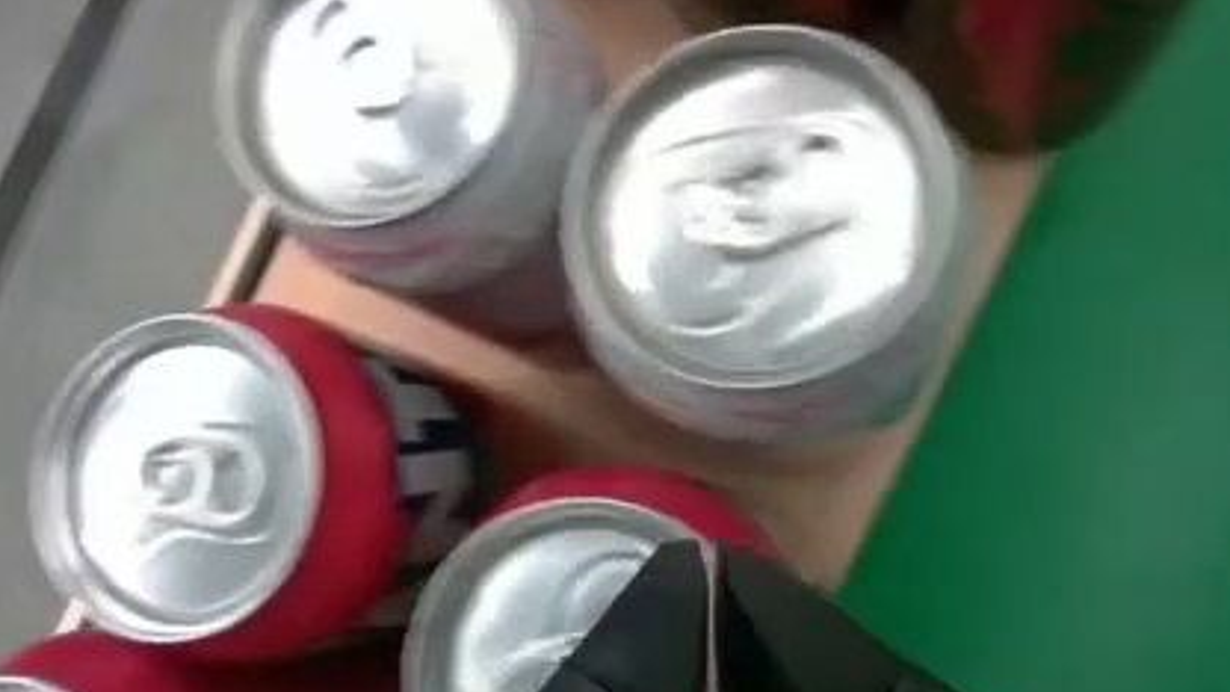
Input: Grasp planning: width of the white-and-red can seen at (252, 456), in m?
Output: 0.064 m or so.
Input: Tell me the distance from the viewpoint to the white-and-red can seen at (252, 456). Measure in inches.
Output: I'd say 6.0 in.
